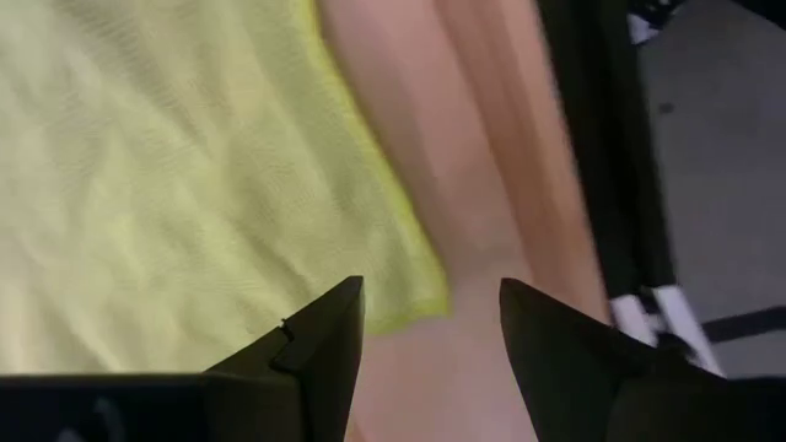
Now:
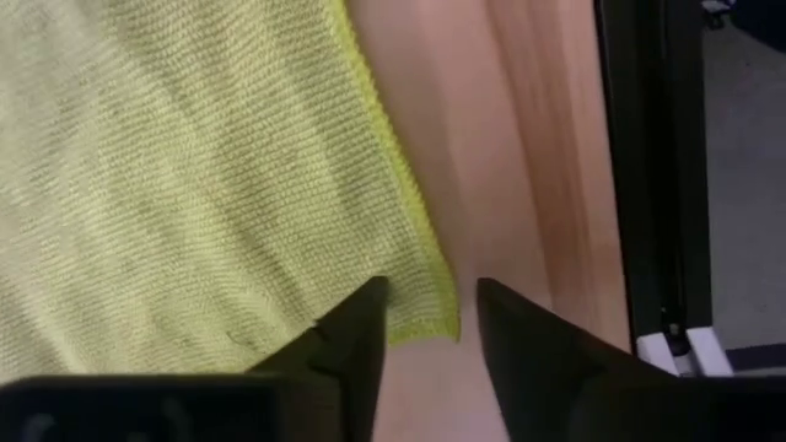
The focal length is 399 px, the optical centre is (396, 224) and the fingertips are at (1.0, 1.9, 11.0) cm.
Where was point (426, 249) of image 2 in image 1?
[416, 240]
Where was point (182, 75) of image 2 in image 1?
[188, 108]
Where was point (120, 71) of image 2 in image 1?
[136, 110]
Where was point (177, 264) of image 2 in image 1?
[197, 273]
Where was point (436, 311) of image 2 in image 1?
[427, 293]
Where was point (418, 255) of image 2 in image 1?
[408, 246]
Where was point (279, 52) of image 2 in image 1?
[268, 81]
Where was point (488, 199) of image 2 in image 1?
[465, 191]
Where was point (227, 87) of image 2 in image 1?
[228, 115]
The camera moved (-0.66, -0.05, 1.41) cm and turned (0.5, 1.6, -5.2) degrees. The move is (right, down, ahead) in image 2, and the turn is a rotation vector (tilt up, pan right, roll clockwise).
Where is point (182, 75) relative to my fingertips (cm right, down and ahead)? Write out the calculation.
Same point in image 1: (188, 108)
Lens distortion: small
Corrected for the turn = (188, 108) rotated by (-0.5, -1.6, 5.2) degrees = (186, 91)
Disparity in y = 91 - 75 = 16 px
Pixels from centre = 91 - 224 = -133 px
Depth = (focal length · move down - pixels from centre · move ahead) / disparity = (399 · (-0.05) - (-133) · 1.41) / 16 = (-19.95 - (-187.53)) / 16 = 167.58 / 16 = 10.5 cm
Right of the camera = (x - centre x) · depth / focal length = (182 - 396) · 10.5 / 399 = -5.6 cm
Down from the camera = (y - centre y) · depth / focal length = (75 - 224) · 10.5 / 399 = -3.9 cm
From the fingertips = (right, down, depth) - fingertips = (-5.6, -3.9, 10.5) - (1.0, 1.9, 11.0) = (-6.6, -5.8, -0.5) cm
Is that point where the fingertips would close? no
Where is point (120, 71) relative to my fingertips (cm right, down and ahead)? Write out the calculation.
Same point in image 1: (136, 110)
Lens distortion: small
Corrected for the turn = (136, 110) rotated by (-0.5, -1.6, 5.2) degrees = (132, 88)
Disparity in y = 88 - 71 = 17 px
Pixels from centre = 88 - 224 = -136 px
Depth = (focal length · move down - pixels from centre · move ahead) / disparity = (399 · (-0.05) - (-136) · 1.41) / 17 = (-19.95 - (-191.76)) / 17 = 171.81 / 17 = 10.1 cm
Right of the camera = (x - centre x) · depth / focal length = (120 - 396) · 10.1 / 399 = -7.0 cm
Down from the camera = (y - centre y) · depth / focal length = (71 - 224) · 10.1 / 399 = -3.9 cm
From the fingertips = (right, down, depth) - fingertips = (-7.0, -3.9, 10.1) - (1.0, 1.9, 11.0) = (-8.0, -5.8, -0.9) cm
Is that point where the fingertips would close? no
